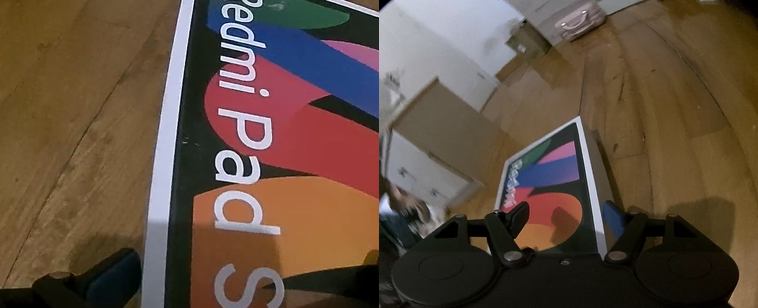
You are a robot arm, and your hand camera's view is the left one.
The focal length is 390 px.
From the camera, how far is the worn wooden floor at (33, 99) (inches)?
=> 10.0 in
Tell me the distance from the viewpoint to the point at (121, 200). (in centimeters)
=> 22.5 cm
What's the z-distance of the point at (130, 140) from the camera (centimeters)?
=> 24.6 cm
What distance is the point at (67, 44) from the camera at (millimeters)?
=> 279 mm
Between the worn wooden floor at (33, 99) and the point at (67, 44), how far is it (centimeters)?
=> 5.3 cm
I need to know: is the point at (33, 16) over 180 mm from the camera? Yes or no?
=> Yes
